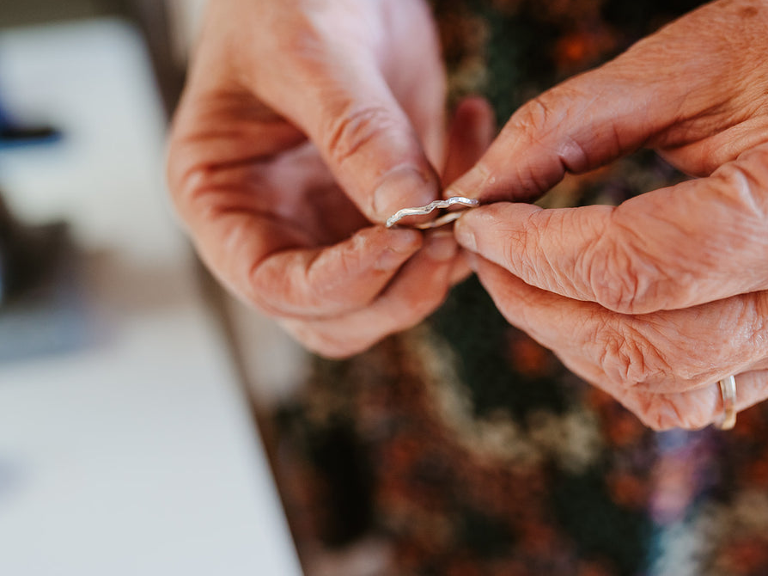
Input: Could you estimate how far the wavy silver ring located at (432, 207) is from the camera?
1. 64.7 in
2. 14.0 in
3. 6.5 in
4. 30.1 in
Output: 3.
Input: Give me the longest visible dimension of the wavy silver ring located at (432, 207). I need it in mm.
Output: 19 mm
